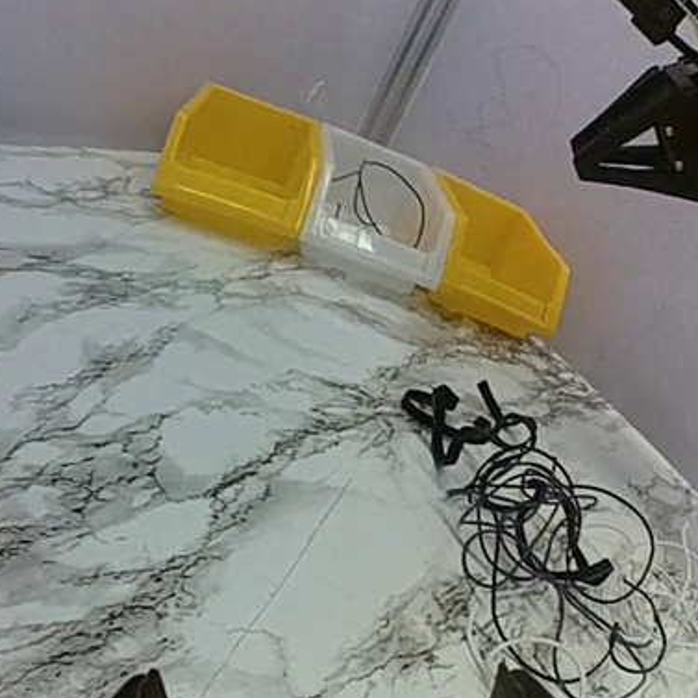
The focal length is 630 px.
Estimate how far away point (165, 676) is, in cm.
20.5
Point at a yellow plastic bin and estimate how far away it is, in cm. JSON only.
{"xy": [241, 160], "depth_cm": 59.6}
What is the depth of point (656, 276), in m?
0.54
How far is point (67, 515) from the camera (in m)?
0.24
